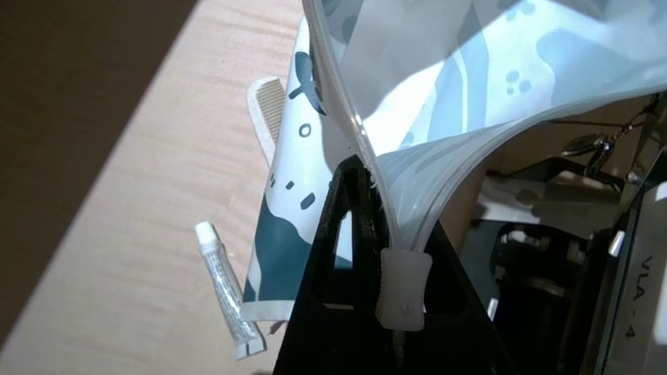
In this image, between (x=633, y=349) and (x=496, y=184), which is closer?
(x=633, y=349)

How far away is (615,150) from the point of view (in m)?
0.471

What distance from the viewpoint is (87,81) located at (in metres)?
0.284

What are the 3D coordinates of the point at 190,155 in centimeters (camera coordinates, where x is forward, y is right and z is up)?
(26.9, -8.2, 1.8)

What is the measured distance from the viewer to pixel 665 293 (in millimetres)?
299

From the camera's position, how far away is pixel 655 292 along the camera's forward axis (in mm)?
306

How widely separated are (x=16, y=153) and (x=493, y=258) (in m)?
0.675

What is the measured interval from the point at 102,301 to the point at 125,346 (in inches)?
1.07

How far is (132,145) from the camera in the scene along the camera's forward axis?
272mm

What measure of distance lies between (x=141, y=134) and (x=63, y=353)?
12.5 cm

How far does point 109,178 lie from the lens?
0.267 meters

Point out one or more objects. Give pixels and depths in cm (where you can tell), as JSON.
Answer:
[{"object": "white zip slider", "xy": [404, 289]}, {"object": "small white tube", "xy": [228, 299], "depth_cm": 24.0}]

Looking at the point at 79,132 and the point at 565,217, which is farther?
the point at 565,217

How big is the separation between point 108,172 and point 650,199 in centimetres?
38.5

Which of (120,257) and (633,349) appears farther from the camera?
(633,349)

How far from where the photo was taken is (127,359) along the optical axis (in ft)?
0.788

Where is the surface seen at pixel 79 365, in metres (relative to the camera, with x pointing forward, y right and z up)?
(0.240, -0.132, -0.092)

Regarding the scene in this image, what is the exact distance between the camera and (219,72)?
283 mm
